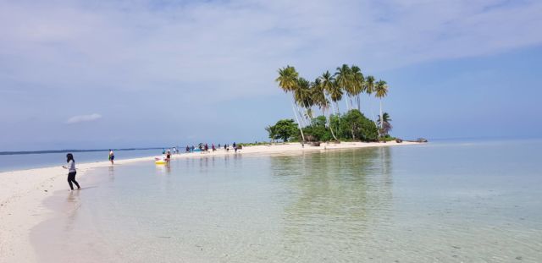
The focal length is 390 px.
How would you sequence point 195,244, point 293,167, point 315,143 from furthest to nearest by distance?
point 315,143 > point 293,167 > point 195,244

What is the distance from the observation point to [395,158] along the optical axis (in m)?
39.7

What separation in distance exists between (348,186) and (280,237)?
30.8 ft

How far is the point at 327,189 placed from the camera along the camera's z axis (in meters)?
17.4

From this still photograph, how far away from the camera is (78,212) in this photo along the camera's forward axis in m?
13.3

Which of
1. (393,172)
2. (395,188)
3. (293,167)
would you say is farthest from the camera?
(293,167)

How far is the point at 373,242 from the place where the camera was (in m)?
8.77

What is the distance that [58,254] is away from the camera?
8.15 meters

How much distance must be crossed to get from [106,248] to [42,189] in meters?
14.8

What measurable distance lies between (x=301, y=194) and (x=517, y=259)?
9551mm

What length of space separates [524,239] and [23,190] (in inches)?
839

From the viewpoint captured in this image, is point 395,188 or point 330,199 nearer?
point 330,199

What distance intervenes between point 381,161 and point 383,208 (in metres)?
22.7

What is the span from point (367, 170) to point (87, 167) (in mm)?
29847

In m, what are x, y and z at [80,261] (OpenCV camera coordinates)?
(-3.73, 2.55, 7.64)

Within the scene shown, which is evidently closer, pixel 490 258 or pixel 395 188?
pixel 490 258

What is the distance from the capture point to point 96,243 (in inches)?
354

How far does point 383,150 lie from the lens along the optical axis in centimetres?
5838

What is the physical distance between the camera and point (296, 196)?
51.4 ft

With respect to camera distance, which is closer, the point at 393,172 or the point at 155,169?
the point at 393,172

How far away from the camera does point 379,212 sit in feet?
39.5

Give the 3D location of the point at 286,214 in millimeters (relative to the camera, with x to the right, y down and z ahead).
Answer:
(488, 2582, 12164)

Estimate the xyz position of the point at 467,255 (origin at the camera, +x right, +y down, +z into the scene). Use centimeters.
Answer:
(385, 243, 764)
